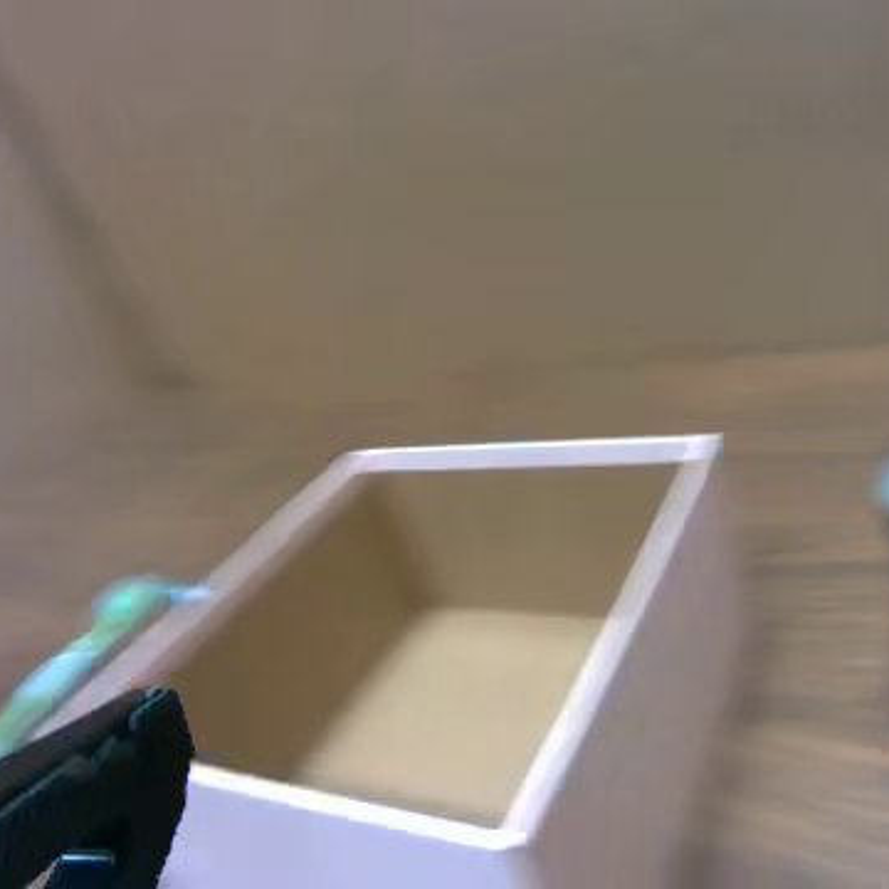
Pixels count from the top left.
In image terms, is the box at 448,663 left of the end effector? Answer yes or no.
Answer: Yes
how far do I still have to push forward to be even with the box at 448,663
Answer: About 0.249 metres.
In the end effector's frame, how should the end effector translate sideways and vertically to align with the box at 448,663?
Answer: Left: 0.057 metres / down: 0.198 metres.
